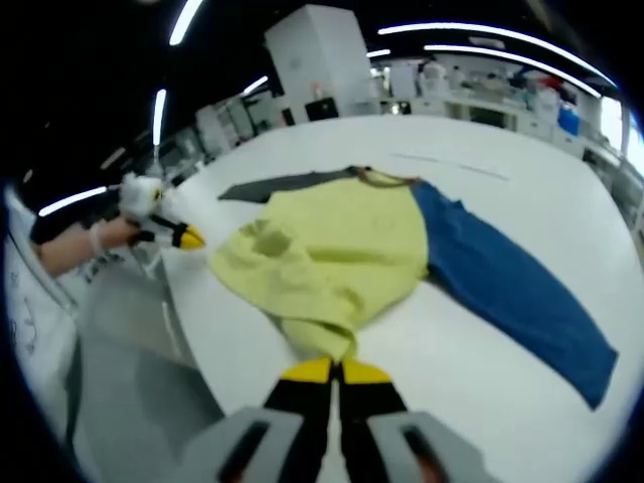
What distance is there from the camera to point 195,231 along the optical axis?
1.108 feet

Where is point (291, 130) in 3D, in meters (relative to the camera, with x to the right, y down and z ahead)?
(-0.269, -0.869, 1.212)

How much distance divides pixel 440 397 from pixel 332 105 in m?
2.949

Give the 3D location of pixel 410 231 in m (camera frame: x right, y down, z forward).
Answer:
(0.104, -0.036, 0.264)

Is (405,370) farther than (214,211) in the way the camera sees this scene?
No

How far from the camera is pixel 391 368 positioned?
0.160m

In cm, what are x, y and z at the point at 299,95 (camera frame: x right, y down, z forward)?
(-46.9, -241.0, 238.1)

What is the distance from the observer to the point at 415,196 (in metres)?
0.316

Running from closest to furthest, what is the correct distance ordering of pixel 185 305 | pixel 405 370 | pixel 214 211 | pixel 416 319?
1. pixel 405 370
2. pixel 416 319
3. pixel 185 305
4. pixel 214 211

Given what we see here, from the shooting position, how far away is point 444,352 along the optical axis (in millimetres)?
155

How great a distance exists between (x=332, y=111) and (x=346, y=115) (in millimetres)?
220

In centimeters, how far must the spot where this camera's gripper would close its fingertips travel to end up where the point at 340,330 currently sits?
1.6

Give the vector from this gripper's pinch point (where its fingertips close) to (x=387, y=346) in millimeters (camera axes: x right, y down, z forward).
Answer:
(40, 24, 48)

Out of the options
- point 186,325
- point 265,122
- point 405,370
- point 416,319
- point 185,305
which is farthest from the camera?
point 265,122

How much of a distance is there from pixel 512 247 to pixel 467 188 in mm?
157

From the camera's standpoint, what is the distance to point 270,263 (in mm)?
286

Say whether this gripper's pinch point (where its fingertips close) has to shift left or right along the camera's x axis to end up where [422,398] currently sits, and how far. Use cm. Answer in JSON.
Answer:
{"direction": "right", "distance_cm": 6.3}

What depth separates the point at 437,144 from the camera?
0.485 meters

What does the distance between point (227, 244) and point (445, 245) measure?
35.3cm

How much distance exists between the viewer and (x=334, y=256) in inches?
10.54

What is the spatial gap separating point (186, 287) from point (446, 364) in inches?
15.93

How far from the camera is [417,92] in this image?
166.0 centimetres

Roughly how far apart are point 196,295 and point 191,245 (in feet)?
0.307

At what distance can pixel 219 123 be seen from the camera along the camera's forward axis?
4.098 meters

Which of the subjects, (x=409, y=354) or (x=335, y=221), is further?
(x=335, y=221)

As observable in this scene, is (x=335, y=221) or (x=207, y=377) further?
(x=335, y=221)

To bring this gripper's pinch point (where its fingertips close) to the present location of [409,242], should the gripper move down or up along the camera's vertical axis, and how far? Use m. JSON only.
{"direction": "up", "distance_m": 0.077}
